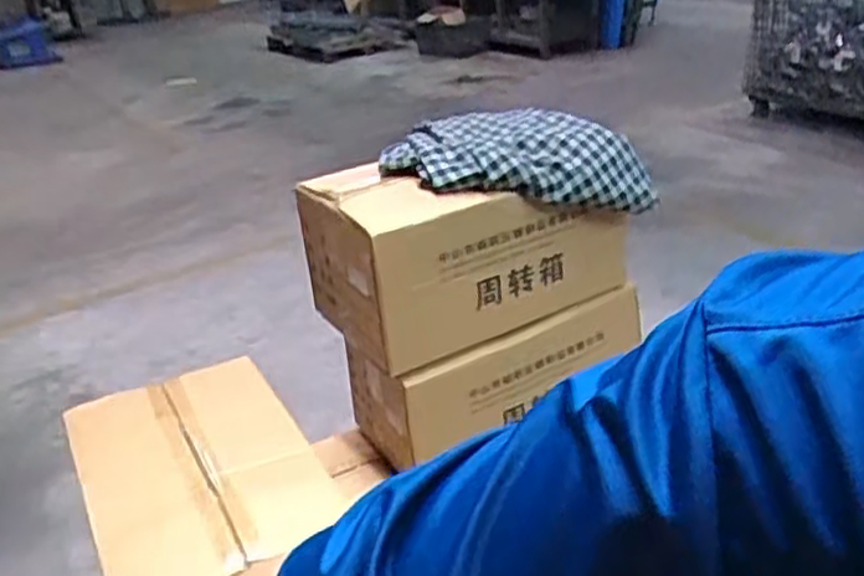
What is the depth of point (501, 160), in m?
1.143
